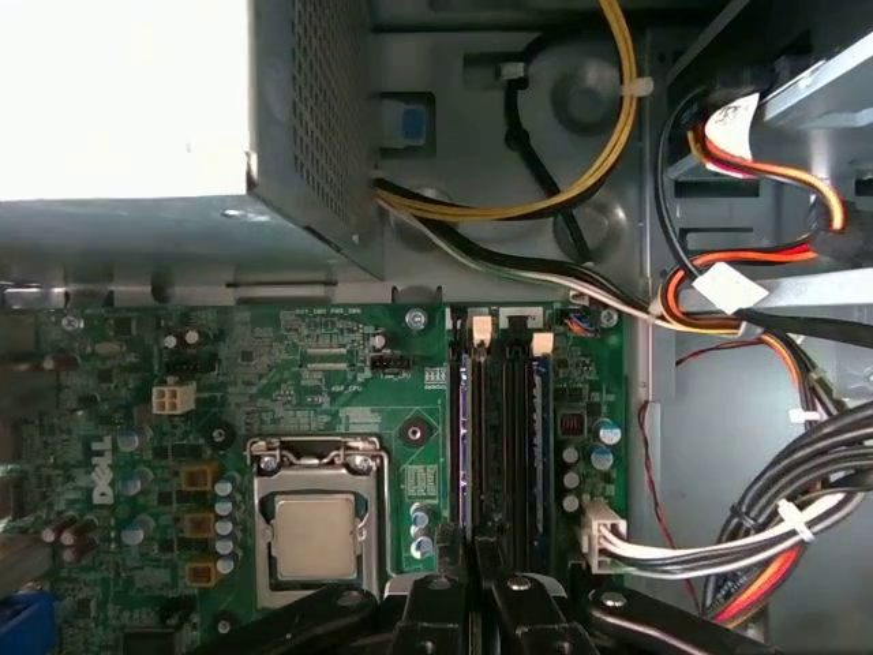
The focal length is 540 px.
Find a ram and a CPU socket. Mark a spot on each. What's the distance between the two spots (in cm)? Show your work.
Ram: pixel (464, 437), depth ≈ 19.8 cm
CPU socket: pixel (315, 534), depth ≈ 20.2 cm
Gap across the image ≈ 6.7 cm
Depth gap = 20.2 - 19.8 = 0.4 cm
Straight-line distance = √(gap across the image² + depth gap²) = √(6.7² + 0.4²) = 6.7 cm
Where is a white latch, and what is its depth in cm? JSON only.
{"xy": [478, 326], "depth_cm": 18.9}
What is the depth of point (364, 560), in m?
0.203
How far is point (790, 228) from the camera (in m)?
0.209
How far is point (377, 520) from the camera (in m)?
0.203
